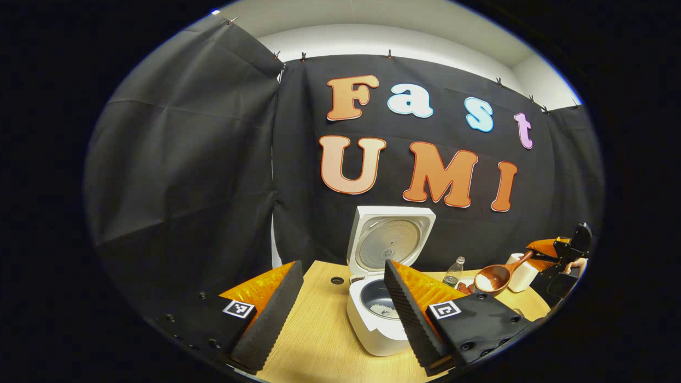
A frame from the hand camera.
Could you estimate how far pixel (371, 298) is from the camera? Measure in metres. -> That's 0.448 metres.
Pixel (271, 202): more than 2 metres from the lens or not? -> no
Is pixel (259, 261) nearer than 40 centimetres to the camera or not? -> no
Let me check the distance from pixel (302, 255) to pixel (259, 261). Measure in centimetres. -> It comes to 27.9 centimetres.
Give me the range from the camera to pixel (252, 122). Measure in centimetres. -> I'd say 72.4 centimetres.
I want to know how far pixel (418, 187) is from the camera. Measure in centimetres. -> About 76.3 centimetres from the camera.
